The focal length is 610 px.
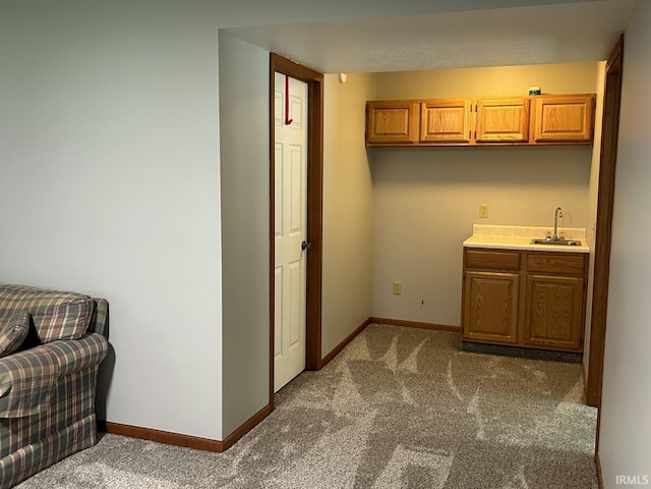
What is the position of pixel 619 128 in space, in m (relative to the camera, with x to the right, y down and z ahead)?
(1.31, -0.51, 2.73)

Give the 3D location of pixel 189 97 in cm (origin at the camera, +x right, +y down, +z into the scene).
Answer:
(-64, -69, 289)

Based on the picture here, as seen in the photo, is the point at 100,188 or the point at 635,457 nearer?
the point at 635,457

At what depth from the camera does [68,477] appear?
2.73 metres

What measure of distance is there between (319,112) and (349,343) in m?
1.90

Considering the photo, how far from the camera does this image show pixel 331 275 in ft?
14.6

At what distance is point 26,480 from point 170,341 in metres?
0.85

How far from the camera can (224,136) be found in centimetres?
289

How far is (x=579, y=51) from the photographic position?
10.1ft

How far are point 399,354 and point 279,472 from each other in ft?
6.73

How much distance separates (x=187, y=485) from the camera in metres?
2.69

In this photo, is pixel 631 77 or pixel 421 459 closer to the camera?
pixel 631 77

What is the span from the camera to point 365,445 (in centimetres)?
310

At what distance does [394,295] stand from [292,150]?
85.2 inches

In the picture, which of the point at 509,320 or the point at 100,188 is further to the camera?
the point at 509,320

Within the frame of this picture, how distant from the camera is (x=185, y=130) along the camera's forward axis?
2.91 meters

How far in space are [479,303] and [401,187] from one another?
1312 millimetres

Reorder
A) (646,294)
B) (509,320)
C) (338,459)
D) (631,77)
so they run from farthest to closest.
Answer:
1. (509,320)
2. (338,459)
3. (631,77)
4. (646,294)

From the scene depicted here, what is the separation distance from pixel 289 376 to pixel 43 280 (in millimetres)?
1620

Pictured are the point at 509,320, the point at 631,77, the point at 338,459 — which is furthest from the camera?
the point at 509,320

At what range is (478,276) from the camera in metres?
4.67

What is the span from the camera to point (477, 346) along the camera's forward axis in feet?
15.6

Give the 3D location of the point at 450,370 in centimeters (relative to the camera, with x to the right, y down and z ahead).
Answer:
(88, 89, 433)
